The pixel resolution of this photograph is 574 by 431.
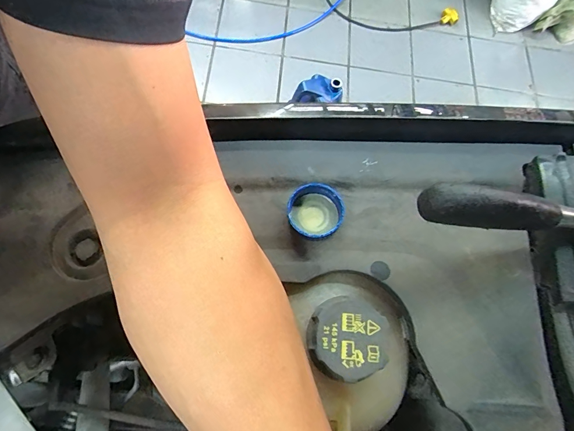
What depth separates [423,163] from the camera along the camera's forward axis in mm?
309

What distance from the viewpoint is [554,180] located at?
0.977 ft

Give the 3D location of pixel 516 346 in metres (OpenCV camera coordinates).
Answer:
(0.173, 0.098, 0.264)

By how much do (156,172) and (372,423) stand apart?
0.243 metres

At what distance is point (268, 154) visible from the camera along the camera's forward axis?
305mm

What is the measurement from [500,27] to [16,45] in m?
2.264

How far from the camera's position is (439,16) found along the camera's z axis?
184.9 cm

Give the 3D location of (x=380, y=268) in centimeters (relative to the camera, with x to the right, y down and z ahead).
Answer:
(7.4, 4.2, 28.0)

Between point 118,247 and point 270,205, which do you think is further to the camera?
point 270,205

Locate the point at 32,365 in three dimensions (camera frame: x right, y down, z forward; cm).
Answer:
(-20.9, 12.3, 28.9)

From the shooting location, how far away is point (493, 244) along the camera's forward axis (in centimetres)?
27.7

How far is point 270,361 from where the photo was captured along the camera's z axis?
0.208 metres

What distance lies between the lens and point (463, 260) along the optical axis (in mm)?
279

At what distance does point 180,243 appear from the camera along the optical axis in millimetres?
205

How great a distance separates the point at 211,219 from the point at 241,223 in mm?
24

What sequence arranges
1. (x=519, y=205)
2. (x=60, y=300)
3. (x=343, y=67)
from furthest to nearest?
(x=343, y=67) > (x=60, y=300) > (x=519, y=205)

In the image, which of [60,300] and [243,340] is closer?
[243,340]

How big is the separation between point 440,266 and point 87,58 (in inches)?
10.54

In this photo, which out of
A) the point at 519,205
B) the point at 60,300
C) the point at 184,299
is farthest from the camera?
the point at 60,300

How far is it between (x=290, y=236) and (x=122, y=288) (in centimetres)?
13.1

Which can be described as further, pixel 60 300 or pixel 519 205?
pixel 60 300

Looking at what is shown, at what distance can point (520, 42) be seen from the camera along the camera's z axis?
1800 mm

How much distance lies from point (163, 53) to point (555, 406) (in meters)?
0.338
